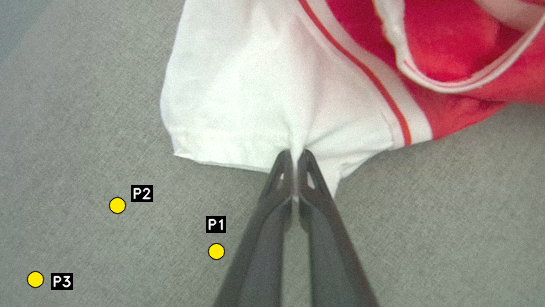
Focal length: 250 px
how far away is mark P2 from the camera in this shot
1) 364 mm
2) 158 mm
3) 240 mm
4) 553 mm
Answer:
2)
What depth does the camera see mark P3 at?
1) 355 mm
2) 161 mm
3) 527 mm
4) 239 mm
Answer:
2)
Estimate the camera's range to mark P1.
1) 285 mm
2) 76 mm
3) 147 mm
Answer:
3)
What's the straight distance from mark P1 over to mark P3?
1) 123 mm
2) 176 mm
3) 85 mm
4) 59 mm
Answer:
1)
